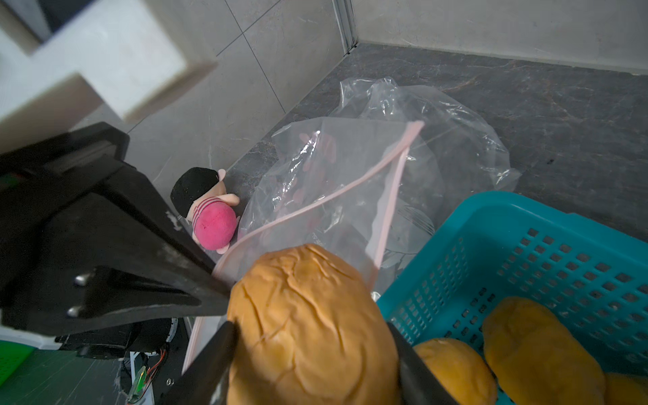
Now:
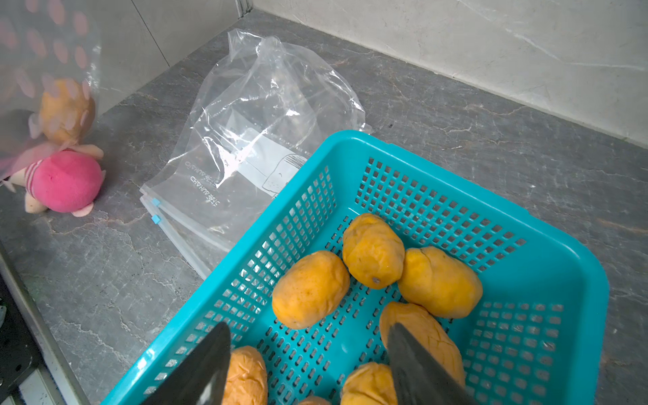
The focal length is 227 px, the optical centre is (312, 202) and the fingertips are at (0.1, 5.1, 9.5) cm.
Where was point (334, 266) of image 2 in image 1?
[474, 371]
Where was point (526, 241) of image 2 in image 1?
out of view
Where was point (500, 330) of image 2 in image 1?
out of view
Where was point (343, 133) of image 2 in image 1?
[489, 196]
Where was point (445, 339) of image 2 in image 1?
out of view
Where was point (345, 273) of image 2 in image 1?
[492, 383]
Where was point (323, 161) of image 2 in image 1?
[458, 232]
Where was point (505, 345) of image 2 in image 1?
out of view
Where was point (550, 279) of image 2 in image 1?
out of view
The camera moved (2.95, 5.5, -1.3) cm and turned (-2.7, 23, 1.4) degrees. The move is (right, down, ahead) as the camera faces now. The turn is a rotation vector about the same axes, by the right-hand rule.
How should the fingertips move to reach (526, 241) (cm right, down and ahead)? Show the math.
In image 1: out of view, so can't triangulate
Estimated depth ≈ 20.6 cm
Right of the camera ≈ 19.5 cm
Down from the camera ≈ 3.3 cm
Offset = (right, down, depth) - fingertips = (19.5, 3.3, 20.6) - (0.1, 5.1, 9.5) = (19.4, -1.8, 11.1) cm
Between the fingers? no
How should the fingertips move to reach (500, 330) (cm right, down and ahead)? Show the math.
In image 1: out of view, so can't triangulate
Estimated depth ≈ 21.7 cm
Right of the camera ≈ 18.1 cm
Down from the camera ≈ 11.4 cm
Offset = (right, down, depth) - fingertips = (18.1, 11.4, 21.7) - (0.1, 5.1, 9.5) = (18.0, 6.3, 12.2) cm
Between the fingers? no
